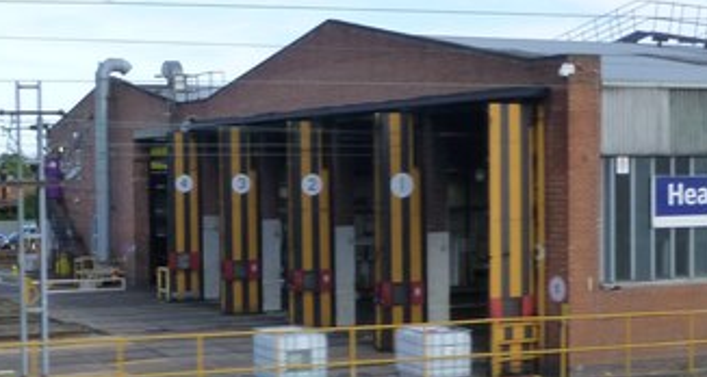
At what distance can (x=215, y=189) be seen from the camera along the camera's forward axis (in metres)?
39.5

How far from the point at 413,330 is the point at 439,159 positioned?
24.7 feet

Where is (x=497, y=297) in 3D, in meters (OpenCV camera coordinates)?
(2.64, 2.01, 23.58)

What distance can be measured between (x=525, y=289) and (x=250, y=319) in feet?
37.8

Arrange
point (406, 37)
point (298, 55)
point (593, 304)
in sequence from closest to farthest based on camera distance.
1. point (593, 304)
2. point (406, 37)
3. point (298, 55)

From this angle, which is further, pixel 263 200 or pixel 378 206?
pixel 263 200

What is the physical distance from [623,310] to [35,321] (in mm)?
16071

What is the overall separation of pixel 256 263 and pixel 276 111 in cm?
416

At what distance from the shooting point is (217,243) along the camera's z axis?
39.3 meters

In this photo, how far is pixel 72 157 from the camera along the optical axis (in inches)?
2024

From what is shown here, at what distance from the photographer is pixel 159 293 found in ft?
134

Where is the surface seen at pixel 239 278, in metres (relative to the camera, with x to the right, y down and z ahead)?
(-3.09, 2.44, 34.71)

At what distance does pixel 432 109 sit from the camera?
1058 inches

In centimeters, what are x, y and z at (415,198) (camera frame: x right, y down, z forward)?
(125, 20, 2607)

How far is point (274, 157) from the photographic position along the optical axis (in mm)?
35142

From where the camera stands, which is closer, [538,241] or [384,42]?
[538,241]

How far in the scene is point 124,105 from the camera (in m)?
46.5

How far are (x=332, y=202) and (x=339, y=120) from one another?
6.49 feet

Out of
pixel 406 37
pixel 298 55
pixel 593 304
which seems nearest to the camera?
pixel 593 304

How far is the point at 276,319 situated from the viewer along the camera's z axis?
109 feet

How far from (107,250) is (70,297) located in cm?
616

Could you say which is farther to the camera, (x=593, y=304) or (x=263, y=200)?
(x=263, y=200)

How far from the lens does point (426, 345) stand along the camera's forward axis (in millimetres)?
20273
